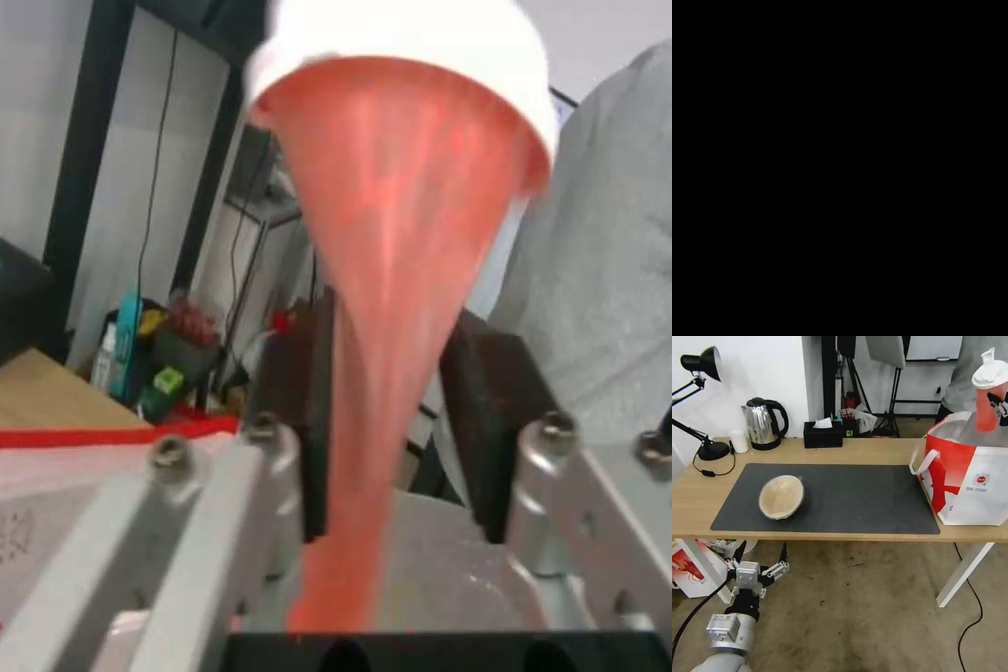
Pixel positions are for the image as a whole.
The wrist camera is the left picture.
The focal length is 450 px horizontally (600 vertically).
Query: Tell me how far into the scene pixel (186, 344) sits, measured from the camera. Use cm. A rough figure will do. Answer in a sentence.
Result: The distance between the lens and pixel (186, 344) is 116 cm.
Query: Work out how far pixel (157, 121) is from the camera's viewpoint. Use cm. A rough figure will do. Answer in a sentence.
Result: In camera coordinates, pixel (157, 121) has a depth of 102 cm.
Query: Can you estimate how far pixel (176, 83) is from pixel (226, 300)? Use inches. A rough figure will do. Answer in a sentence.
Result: The distance separating pixel (226, 300) and pixel (176, 83) is roughly 28 in.
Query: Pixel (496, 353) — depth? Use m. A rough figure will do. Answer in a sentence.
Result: Pixel (496, 353) is at a depth of 0.10 m.
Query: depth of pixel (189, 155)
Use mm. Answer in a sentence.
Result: The distance between the lens and pixel (189, 155) is 1165 mm.
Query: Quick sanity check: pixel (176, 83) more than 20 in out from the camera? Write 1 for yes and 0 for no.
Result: 1
